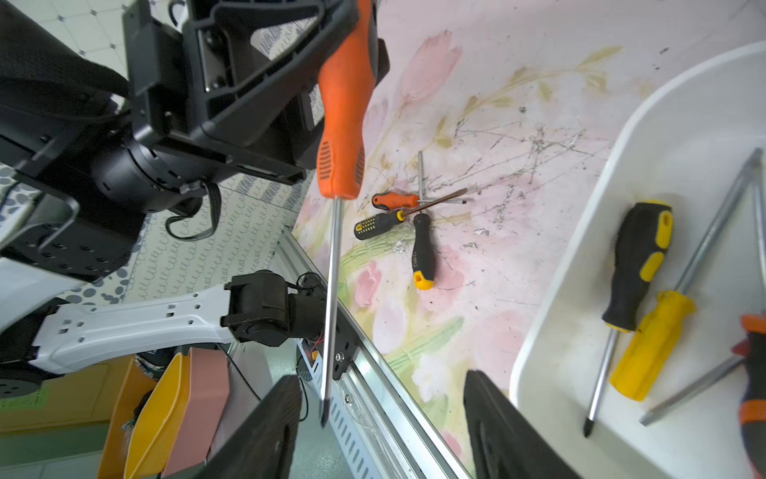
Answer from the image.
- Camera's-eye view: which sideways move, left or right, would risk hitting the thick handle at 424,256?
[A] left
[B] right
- [B] right
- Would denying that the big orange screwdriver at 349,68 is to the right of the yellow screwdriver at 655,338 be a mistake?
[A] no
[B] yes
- [A] no
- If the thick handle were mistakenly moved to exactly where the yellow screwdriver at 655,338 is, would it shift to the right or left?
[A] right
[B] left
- [A] right
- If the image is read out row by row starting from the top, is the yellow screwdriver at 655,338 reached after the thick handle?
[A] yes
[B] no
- [A] yes
